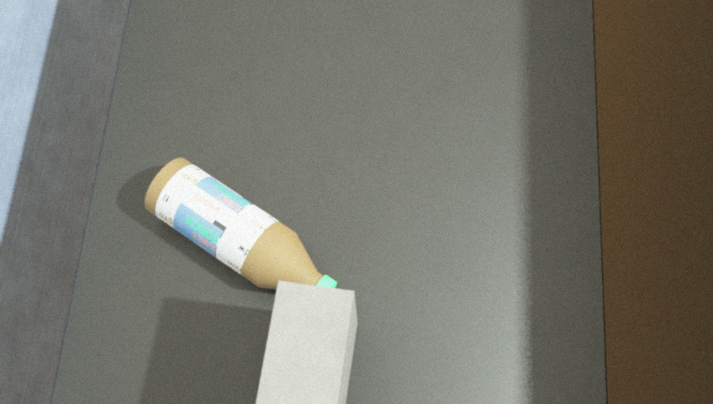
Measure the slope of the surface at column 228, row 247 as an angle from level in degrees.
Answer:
40
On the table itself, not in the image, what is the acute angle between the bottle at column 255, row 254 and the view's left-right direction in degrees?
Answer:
34
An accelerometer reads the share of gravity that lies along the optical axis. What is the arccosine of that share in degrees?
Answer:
18
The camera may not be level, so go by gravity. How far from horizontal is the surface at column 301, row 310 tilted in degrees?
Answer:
0
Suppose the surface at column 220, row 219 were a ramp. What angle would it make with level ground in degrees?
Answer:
4
